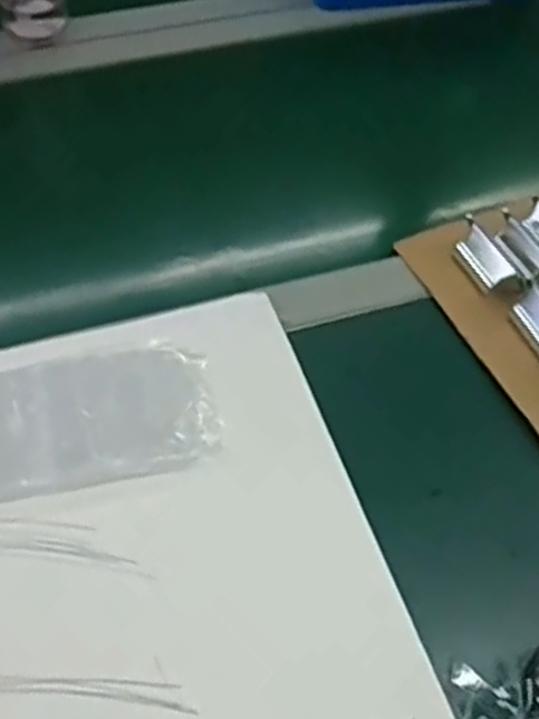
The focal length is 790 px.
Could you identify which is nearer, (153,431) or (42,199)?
(153,431)

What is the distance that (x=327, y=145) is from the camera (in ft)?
3.071

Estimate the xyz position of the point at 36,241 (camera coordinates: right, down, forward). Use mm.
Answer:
(-280, -141, 916)

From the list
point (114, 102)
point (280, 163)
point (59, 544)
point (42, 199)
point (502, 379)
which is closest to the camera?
point (59, 544)

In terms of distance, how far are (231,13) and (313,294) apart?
1.151ft

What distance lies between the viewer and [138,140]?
2.788ft

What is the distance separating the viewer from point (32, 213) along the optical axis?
87.4cm

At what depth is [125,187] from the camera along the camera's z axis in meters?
0.913

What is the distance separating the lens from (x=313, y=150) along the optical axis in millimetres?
941

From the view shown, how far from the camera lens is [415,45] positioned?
2.753 ft

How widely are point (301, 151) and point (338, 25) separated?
0.178m

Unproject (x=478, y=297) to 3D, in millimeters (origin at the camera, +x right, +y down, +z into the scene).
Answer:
(151, -46, 587)

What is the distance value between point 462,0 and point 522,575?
58.5 cm

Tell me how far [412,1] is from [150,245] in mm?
431

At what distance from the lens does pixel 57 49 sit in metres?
0.702

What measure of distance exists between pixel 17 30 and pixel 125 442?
1.551 feet

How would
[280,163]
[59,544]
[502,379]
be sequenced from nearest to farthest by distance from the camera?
1. [59,544]
2. [502,379]
3. [280,163]

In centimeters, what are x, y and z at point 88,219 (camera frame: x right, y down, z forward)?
(-22.1, -17.1, 93.5)

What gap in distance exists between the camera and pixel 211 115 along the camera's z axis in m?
0.850

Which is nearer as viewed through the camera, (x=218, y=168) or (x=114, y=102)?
(x=114, y=102)

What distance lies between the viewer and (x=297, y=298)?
22.67 inches

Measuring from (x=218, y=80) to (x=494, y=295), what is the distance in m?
0.390

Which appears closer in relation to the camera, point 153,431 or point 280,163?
point 153,431
